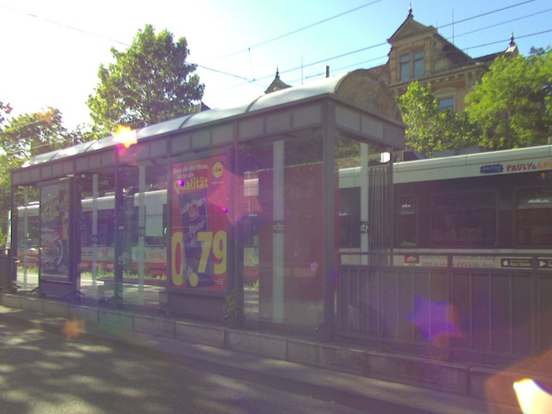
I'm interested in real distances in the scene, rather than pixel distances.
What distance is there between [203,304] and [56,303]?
4.16 metres

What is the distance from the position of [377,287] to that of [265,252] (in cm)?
168

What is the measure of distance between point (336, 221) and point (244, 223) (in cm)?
117

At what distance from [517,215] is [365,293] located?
6858mm

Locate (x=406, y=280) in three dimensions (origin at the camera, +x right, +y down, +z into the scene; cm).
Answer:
(122, 67, 472)

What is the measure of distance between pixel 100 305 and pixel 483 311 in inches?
262

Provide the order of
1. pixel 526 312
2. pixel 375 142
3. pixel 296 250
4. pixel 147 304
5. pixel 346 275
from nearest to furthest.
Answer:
pixel 526 312 < pixel 346 275 < pixel 296 250 < pixel 375 142 < pixel 147 304

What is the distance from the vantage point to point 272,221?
6125mm

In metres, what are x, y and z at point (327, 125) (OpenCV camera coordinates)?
(0.56, -0.84, 5.43)

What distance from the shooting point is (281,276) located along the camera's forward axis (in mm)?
5808

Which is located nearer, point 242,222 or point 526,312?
point 526,312

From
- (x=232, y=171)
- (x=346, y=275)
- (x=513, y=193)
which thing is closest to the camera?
(x=346, y=275)

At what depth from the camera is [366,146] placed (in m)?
6.07

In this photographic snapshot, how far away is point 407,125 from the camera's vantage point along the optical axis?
6703mm

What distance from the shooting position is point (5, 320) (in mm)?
9168

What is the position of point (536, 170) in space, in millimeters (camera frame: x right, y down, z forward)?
(5291, -710, 10368)

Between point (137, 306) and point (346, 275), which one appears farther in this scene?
point (137, 306)

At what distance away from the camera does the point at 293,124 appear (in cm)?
578

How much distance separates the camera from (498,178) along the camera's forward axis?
10856 millimetres

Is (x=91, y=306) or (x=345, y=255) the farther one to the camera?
(x=91, y=306)

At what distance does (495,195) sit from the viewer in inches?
426

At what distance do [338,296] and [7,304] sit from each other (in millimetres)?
8148

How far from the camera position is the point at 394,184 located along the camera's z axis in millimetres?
6508
